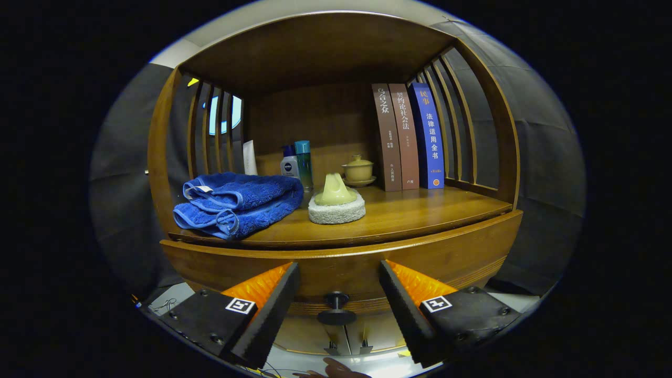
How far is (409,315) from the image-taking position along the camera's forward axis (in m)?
0.06

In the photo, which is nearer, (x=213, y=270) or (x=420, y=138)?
(x=213, y=270)

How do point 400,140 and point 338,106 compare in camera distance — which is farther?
point 338,106

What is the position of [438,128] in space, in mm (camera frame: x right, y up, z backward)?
(201, 157, -283)

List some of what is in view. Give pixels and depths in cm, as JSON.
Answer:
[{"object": "saucer", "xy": [361, 184], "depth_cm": 40.1}, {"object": "yellowish handle", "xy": [336, 202], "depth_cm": 20.2}, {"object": "countertop stand bottles", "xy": [292, 164], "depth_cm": 43.4}, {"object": "folded blue towel", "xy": [238, 202], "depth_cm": 17.9}, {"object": "white tube", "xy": [250, 157], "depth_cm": 40.1}]

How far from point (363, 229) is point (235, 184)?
19.8 cm

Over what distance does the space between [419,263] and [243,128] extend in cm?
57.0

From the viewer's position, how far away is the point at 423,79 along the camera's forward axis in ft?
1.04

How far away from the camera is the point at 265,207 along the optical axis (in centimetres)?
21.8

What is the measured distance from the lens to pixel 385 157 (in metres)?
0.32

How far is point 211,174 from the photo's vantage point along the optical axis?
30.0 cm

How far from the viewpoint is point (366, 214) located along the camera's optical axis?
219mm

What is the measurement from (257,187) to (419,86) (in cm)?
38.4

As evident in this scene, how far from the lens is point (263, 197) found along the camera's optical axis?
8.36 inches

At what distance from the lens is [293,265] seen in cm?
12.2

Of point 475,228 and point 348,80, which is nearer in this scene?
point 475,228

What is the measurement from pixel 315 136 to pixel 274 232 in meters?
0.38

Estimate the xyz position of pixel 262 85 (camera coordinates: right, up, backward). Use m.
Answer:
(-0.223, 0.369, -0.358)
